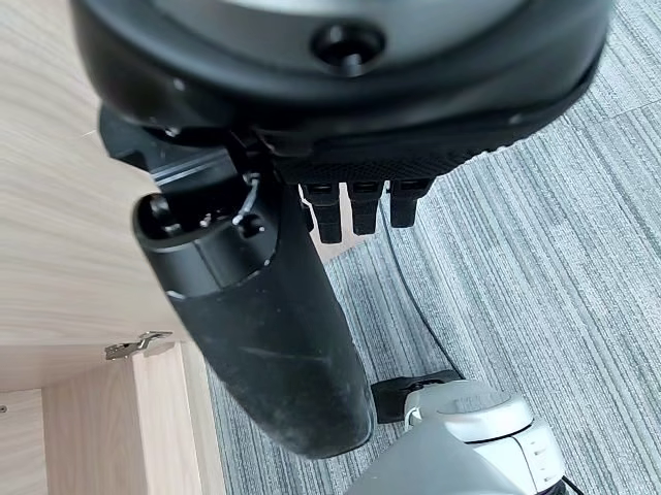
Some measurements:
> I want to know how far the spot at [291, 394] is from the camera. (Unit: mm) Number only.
86
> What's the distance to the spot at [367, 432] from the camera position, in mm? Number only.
123
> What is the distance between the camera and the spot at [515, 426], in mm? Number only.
223
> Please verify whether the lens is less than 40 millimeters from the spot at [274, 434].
no
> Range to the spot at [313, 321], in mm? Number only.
79
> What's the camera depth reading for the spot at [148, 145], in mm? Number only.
68
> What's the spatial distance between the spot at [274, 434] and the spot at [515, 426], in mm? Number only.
206
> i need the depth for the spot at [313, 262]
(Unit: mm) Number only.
80
